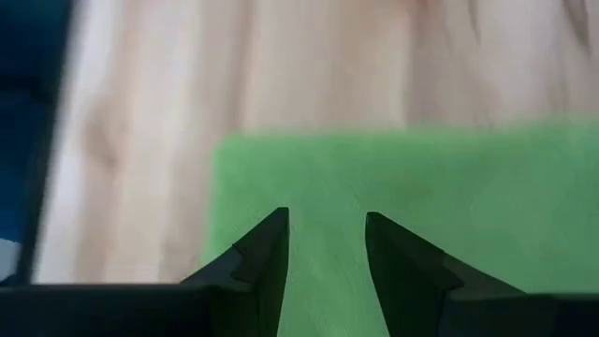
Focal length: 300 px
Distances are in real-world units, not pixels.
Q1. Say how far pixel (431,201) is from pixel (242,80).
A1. 12.2 centimetres

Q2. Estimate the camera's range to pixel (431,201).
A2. 14.2 centimetres

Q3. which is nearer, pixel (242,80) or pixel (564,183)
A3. pixel (564,183)

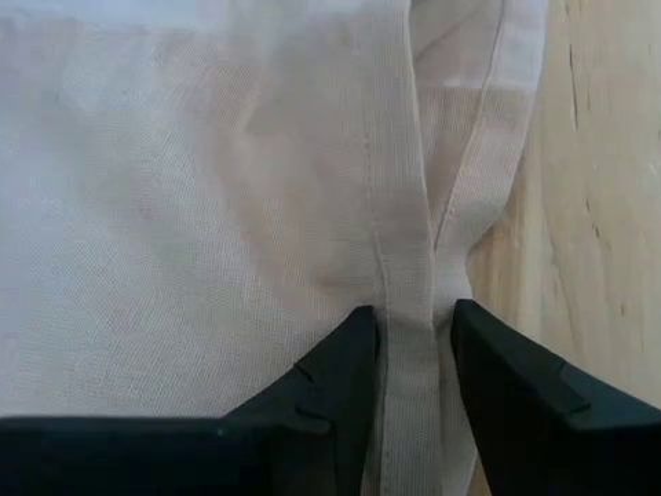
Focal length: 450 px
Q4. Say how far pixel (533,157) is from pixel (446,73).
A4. 3.3 centimetres

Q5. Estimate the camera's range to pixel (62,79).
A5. 12.9 centimetres

